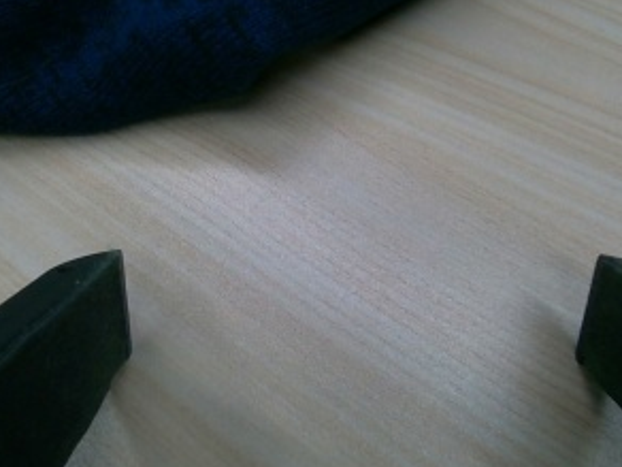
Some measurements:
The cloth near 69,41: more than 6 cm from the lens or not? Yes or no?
yes
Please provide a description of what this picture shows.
The picture shows a light wood-grain surface with dark blue fabric at the upper left and a dark gripper finger at each side of the lower part of the view.
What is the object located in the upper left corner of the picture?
A dark blue cloth
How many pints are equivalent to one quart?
One quart is equivalent to two pints.
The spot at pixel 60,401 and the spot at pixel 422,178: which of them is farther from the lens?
Farther: the spot at pixel 422,178
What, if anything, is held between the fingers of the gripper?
Nothing
